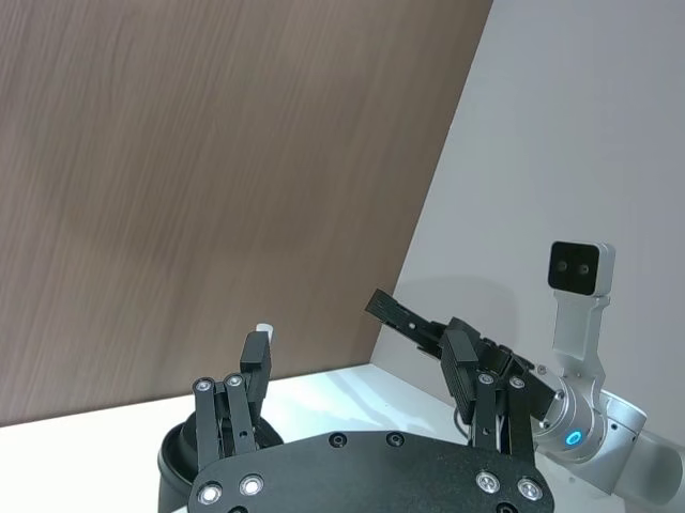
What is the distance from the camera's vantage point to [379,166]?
2.333 ft

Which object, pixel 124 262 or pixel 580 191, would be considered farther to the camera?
pixel 580 191

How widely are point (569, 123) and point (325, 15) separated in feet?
1.592

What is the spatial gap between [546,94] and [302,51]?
50.2 centimetres

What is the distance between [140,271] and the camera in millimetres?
430

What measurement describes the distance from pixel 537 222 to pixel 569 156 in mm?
127

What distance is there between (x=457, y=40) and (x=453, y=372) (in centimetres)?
79.1

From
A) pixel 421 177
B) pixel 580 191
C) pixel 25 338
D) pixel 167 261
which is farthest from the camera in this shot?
pixel 421 177

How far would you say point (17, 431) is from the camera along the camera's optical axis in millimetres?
373

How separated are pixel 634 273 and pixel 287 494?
74.8cm

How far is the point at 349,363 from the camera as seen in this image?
85.2cm

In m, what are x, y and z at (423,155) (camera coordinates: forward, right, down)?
(0.821, 0.159, -0.202)

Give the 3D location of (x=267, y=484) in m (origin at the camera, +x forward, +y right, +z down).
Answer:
(0.107, -0.019, 0.058)

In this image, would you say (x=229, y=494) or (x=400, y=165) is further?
(x=400, y=165)

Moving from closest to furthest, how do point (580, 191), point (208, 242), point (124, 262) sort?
point (124, 262) < point (208, 242) < point (580, 191)

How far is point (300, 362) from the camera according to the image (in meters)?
0.712

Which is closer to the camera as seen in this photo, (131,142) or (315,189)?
(131,142)

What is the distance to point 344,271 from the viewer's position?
730 millimetres

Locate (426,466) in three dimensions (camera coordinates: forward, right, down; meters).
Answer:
(0.111, 0.023, 0.055)

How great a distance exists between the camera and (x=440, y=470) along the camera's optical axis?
0.361ft

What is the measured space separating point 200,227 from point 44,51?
0.685ft

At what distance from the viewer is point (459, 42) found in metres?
0.795

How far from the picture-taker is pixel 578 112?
73.6cm
